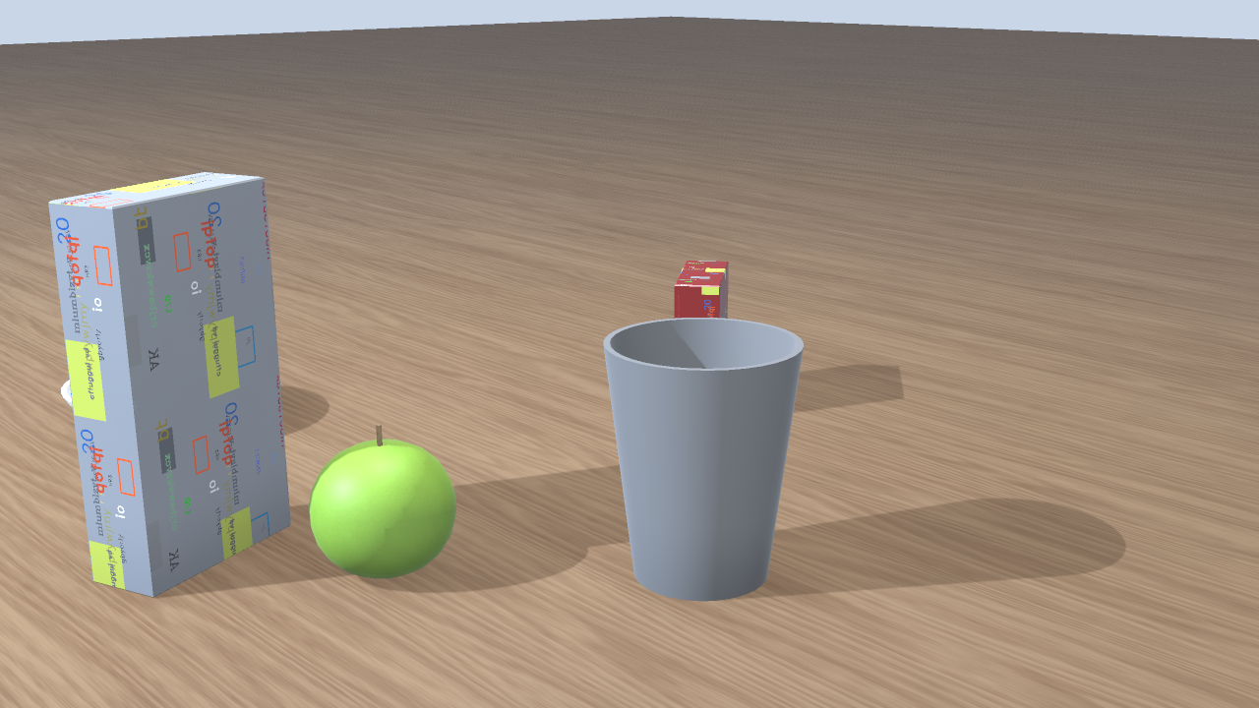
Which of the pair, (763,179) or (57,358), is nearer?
(57,358)

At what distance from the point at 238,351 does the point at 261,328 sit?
0.018 metres

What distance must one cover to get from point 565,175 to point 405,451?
1.265 metres

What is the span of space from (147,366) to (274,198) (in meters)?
1.132

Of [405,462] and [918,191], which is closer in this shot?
[405,462]

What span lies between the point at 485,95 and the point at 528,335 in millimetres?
1976

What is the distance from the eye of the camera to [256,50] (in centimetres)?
446.7

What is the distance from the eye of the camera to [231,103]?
2831 mm

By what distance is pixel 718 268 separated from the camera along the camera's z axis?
90.3 centimetres

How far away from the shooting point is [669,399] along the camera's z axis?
23.66 inches

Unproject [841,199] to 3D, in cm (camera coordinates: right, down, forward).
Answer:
(25.6, -18.7, 169.0)

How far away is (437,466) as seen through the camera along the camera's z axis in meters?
0.655

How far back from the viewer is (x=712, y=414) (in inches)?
23.63

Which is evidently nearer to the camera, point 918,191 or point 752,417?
point 752,417

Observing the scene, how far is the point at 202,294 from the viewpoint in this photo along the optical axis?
645 mm

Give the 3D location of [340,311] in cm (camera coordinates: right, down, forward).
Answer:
(-24.0, -3.6, 116.2)

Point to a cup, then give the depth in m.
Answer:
(702,448), 0.607 m

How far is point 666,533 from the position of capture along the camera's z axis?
62.8cm
